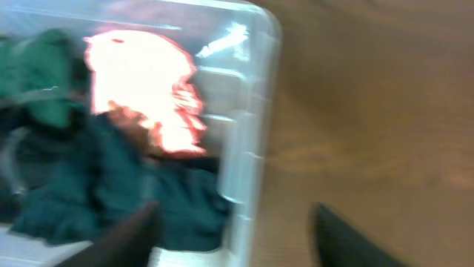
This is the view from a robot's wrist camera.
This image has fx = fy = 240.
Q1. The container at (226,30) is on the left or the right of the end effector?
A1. Left

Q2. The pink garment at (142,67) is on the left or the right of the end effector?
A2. Left

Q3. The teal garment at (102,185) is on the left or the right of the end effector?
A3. Left

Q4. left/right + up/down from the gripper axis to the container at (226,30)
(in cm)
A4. 1.5 cm to the left, 6.0 cm up

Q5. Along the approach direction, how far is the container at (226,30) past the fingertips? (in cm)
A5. 32.3 cm

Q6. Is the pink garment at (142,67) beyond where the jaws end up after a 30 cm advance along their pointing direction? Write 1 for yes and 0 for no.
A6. 0

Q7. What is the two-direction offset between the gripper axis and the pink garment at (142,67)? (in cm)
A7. 10.7 cm to the left, 2.4 cm up

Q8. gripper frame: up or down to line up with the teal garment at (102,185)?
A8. Down

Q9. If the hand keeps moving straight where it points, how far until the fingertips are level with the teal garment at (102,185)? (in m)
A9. 0.132 m

